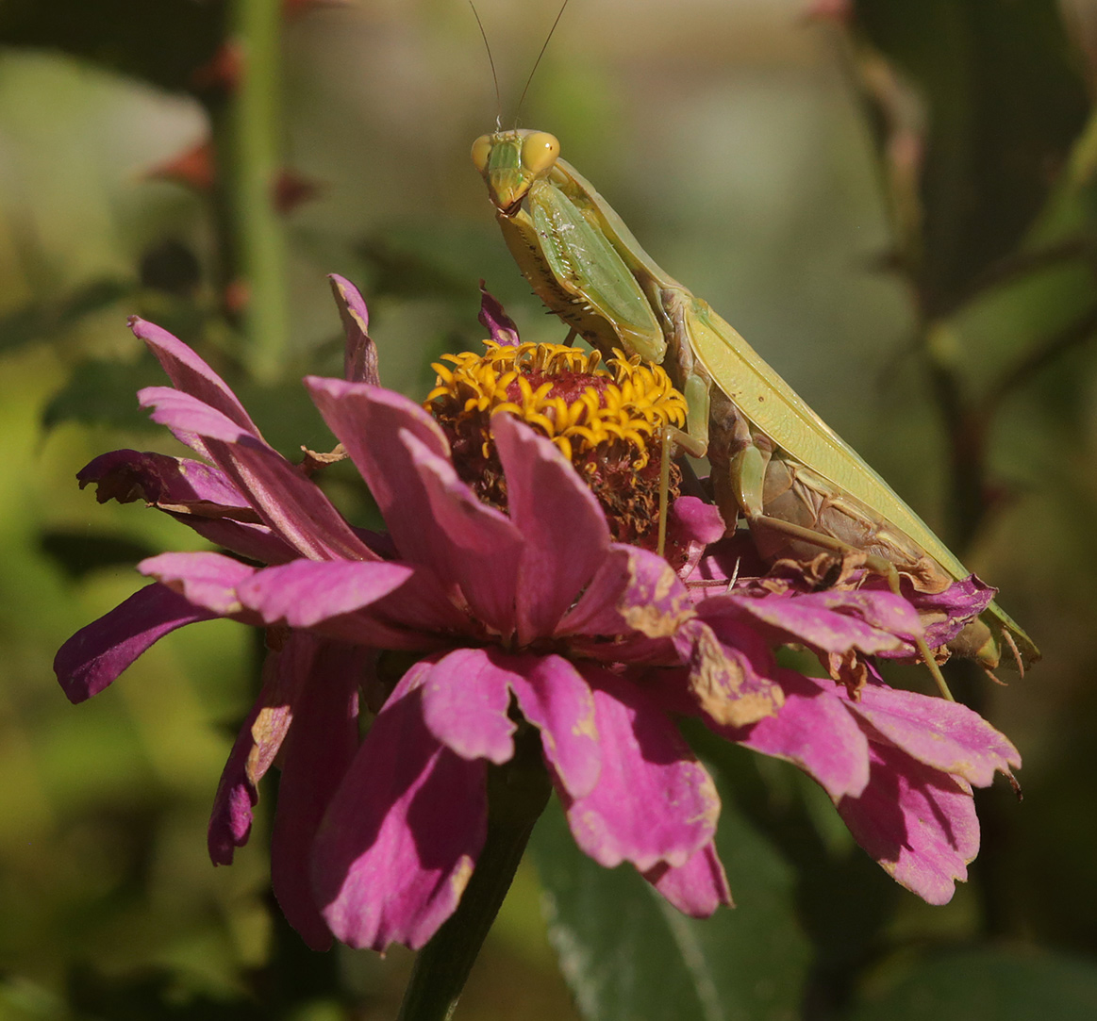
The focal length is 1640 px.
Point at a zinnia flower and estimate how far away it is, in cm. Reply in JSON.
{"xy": [509, 646], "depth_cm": 12.7}
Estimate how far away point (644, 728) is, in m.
0.12
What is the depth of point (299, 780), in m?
0.12
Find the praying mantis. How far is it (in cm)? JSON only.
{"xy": [718, 387], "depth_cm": 16.3}
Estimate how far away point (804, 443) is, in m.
0.16
